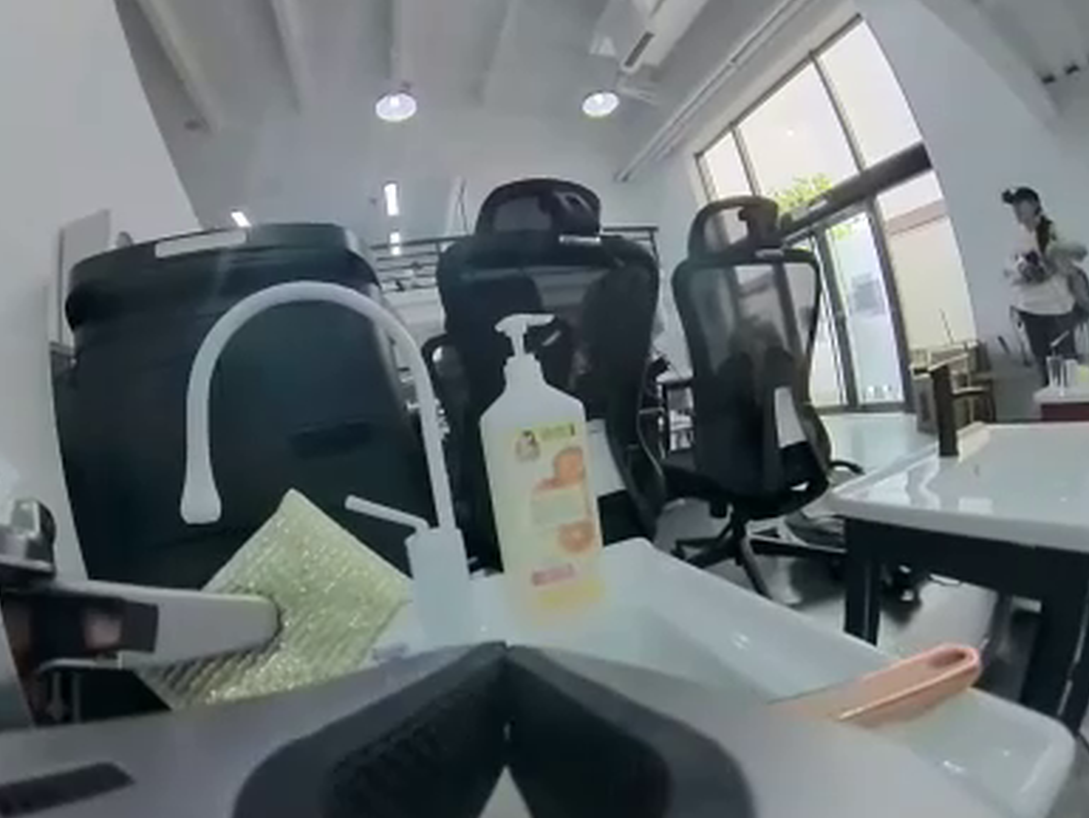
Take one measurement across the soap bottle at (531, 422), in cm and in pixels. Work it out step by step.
Physical size ≈ 30.1 cm
Edge pixels: (518, 314), (557, 618)
Size in pixels = √((557 − 518)² + (618 − 314)²) = 306 px
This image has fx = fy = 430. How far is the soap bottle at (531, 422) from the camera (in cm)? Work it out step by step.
Depth = focal length × physical size / size in pixels = 430 × 30.1 / 306 = 42.3 cm
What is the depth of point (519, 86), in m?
4.36
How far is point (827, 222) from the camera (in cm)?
388.2
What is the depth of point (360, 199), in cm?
442.0
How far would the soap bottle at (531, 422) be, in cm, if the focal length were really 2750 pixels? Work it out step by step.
Depth = focal length × physical size / size in pixels = 2750 × 30.1 / 306 = 270.5 cm
